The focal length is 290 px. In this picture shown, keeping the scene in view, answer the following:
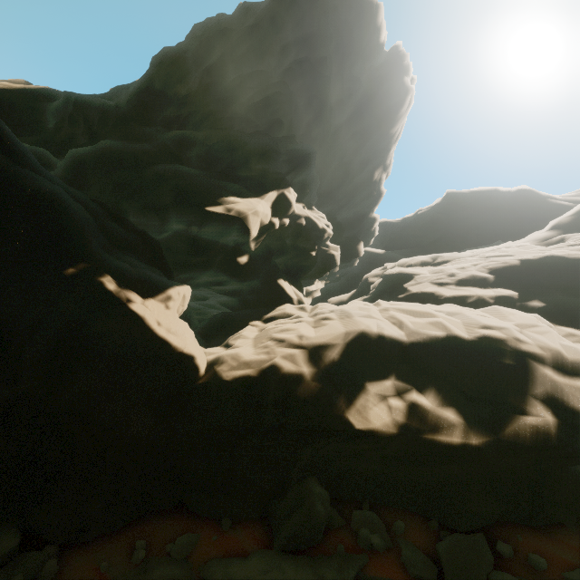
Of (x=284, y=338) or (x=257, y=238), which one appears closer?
(x=284, y=338)

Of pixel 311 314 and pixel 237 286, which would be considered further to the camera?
pixel 237 286

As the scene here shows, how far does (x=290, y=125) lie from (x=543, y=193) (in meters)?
43.7

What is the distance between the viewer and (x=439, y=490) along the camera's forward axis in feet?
23.0

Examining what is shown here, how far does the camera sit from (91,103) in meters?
17.8

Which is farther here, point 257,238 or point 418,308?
point 257,238

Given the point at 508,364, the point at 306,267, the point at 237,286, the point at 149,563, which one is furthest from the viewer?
the point at 306,267

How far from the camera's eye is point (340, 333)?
9039mm

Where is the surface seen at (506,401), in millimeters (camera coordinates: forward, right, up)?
(7520, 5604, -2879)

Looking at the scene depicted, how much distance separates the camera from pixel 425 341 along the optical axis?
9.16 m

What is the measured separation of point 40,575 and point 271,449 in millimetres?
5315

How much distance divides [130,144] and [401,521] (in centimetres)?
1638

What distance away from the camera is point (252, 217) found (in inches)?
417

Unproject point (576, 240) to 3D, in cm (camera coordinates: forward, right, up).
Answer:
(1867, 1847, 318)

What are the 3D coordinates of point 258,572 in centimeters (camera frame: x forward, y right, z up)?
(606, -65, -590)

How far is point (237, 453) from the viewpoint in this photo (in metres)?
7.63

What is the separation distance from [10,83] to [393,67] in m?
31.6

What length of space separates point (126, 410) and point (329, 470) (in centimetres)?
547

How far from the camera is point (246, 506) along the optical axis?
7574 millimetres

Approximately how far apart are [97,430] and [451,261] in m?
20.7

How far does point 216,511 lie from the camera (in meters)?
7.60

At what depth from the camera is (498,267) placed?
1609cm

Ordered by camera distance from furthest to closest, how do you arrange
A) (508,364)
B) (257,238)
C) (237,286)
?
(237,286)
(257,238)
(508,364)
